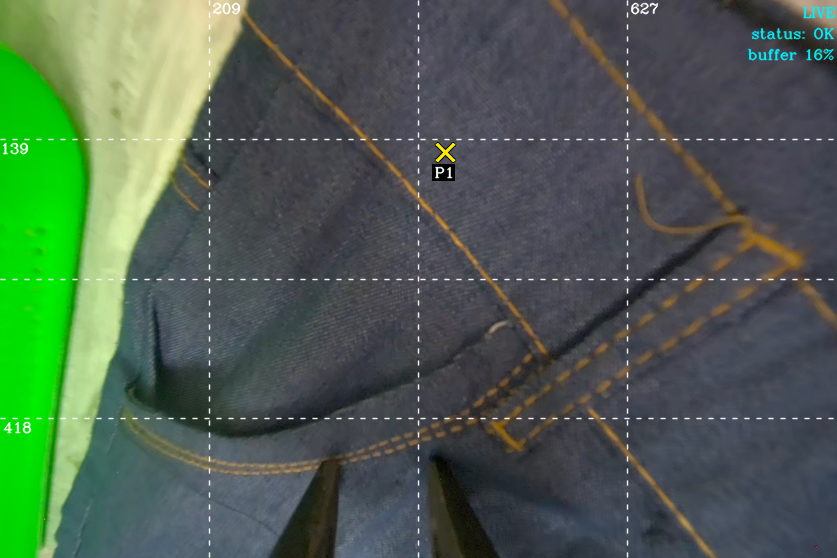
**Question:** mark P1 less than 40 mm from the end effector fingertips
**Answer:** No

